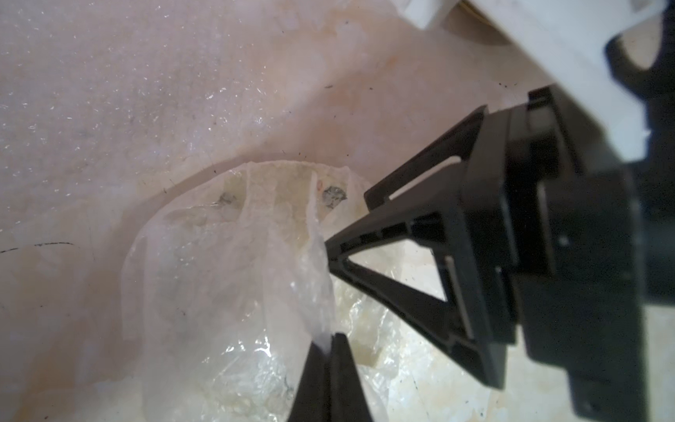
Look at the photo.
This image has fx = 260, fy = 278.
Question: Depth reading at pixel (353, 231)? A rough figure will do. Use a full sentence.
Answer: Pixel (353, 231) sits 116mm from the camera.

Question: Tell me how far into the scene pixel (567, 44) sits, measured from the camera. A rough figure will do. Use a full sentence.
Answer: The distance between the lens and pixel (567, 44) is 65mm.

Question: Measure pixel (270, 92) to pixel (20, 157), straight line. A rough figure will do. Use a full sentence.
Answer: The distance from pixel (270, 92) to pixel (20, 157) is 175mm.

Question: Give me the depth of pixel (84, 53). A rough figure will do. Use a full sentence.
Answer: Relative to the camera, pixel (84, 53) sits at a depth of 183mm.

